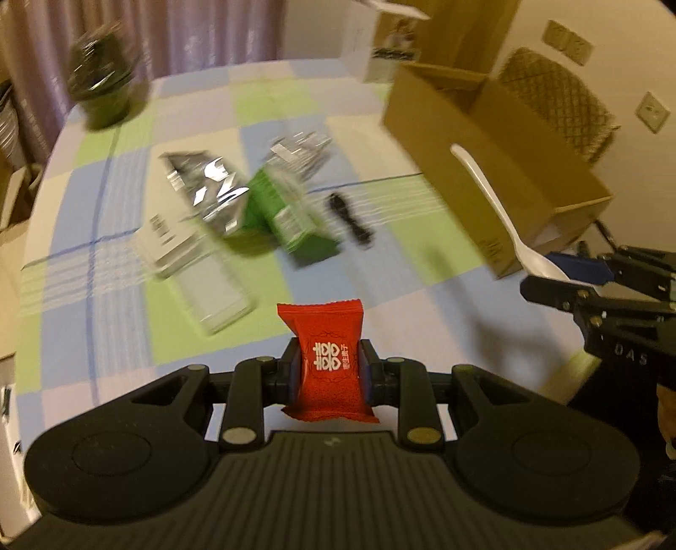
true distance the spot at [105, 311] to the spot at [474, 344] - 403 millimetres
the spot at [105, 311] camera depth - 270 millimetres
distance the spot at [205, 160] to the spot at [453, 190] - 324 millimetres
